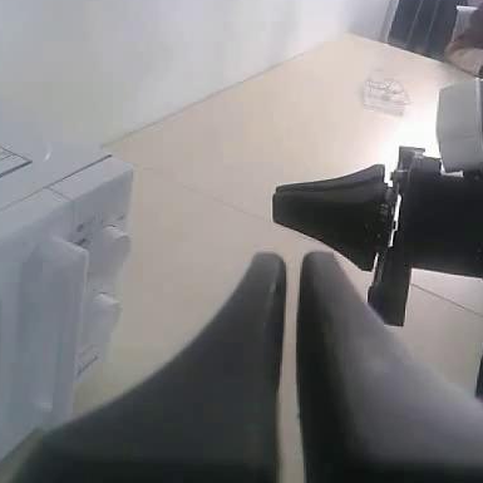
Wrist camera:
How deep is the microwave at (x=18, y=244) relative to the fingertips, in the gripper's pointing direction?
The microwave at (x=18, y=244) is 11.8 inches ahead.
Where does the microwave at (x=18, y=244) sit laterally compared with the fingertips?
It's 8.2 inches left.
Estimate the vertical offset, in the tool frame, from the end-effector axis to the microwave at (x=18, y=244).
Go 5.8 inches down.
